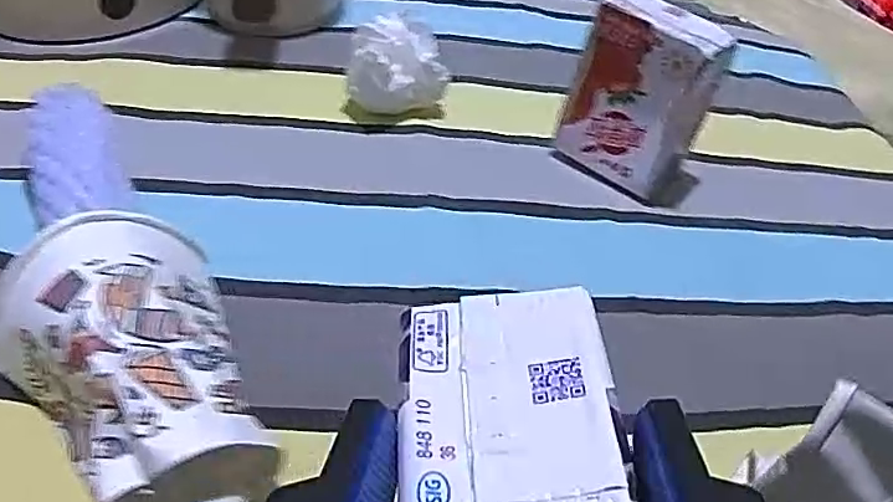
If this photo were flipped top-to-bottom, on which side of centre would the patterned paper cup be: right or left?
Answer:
left
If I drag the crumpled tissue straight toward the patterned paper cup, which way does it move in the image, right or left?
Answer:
left
